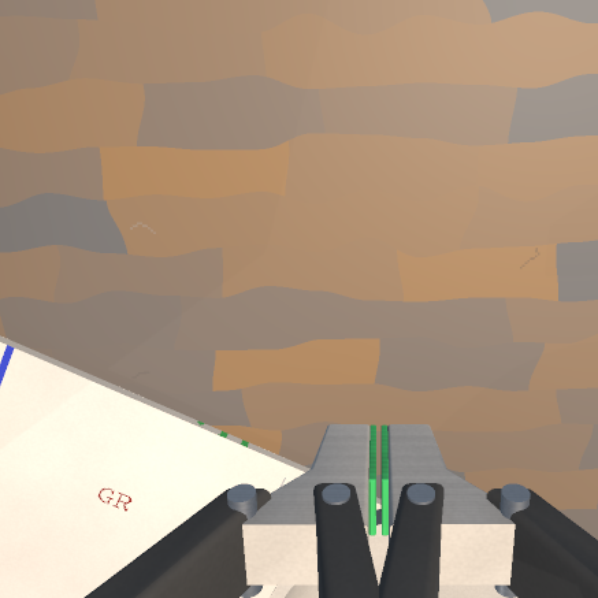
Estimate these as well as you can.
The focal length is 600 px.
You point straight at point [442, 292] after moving 0.6 inches right and 0.9 inches up.
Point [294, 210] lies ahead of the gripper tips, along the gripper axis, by 1.3 inches.
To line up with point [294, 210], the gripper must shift left.
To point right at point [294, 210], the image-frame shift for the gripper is up.
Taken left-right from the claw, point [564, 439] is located 1.9 inches right.
